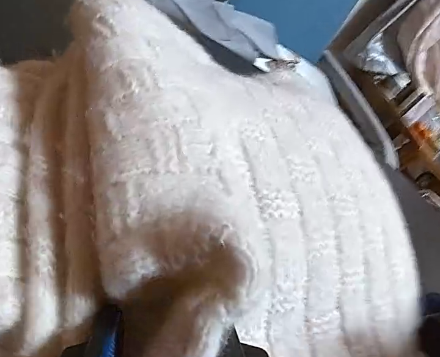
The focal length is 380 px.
Prompt: Is the point at [42, 218] further away from the camera than the point at [254, 6]? Yes or no?
Response: No

Prompt: Which object has the greater depth, the point at [292, 6] or the point at [378, 75]?
Response: point at [378, 75]

Prompt: Report the depth value at the point at [422, 45]. (Unit: cm) Roughly is fine.
Response: 133

Prompt: how far away is the point at [431, 31] from the camera in this shot
(Unit: cm) Roughly is fine.
Response: 129

Prompt: Please tell me the depth of the point at [20, 340] as seen from the camera. (Unit: cm) Roughly is fine.
Response: 10

Prompt: If I drew a straight line from the point at [42, 218] to the point at [378, 75], how long would it be (cm)? Roughly is fine.
Response: 159

Prompt: How far apart, point to point, are the point at [254, 6] and the point at [422, 45] (cm)? Roughly is fine.
Response: 82

